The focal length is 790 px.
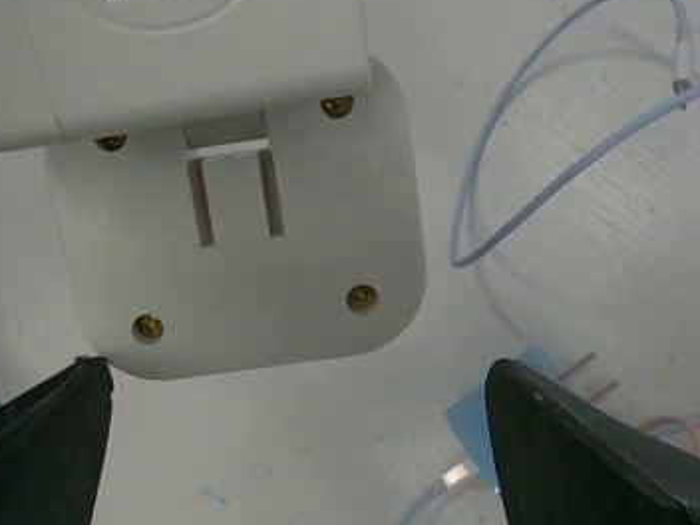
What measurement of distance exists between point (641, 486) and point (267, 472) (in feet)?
0.916

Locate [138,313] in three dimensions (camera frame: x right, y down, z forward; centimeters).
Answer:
(-3.8, 0.9, 13.8)

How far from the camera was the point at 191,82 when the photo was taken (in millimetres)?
100

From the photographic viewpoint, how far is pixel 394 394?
33.0cm

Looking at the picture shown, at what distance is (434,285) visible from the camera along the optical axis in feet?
1.091

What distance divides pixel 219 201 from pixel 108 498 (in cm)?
30.5

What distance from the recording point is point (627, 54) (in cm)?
31.8

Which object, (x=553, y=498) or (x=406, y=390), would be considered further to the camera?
(x=406, y=390)

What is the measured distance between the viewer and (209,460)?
0.365 metres

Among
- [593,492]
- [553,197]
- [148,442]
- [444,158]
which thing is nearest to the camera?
[593,492]

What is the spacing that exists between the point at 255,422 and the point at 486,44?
197mm

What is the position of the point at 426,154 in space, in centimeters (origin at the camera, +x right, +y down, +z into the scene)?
(3.3, -4.7, 34.8)

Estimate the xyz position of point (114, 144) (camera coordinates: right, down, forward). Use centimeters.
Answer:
(-3.8, -1.9, 12.4)

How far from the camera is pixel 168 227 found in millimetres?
132

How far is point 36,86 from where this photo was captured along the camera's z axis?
0.324 ft

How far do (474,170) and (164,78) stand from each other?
0.249 metres

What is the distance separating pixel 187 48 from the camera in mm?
98

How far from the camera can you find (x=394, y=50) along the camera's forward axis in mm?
367

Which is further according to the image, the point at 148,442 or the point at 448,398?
the point at 148,442

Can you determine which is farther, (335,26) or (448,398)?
(448,398)

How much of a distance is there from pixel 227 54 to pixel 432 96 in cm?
26.4

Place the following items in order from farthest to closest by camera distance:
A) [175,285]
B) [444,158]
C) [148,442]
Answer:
[148,442]
[444,158]
[175,285]

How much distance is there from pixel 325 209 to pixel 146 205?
0.030 metres
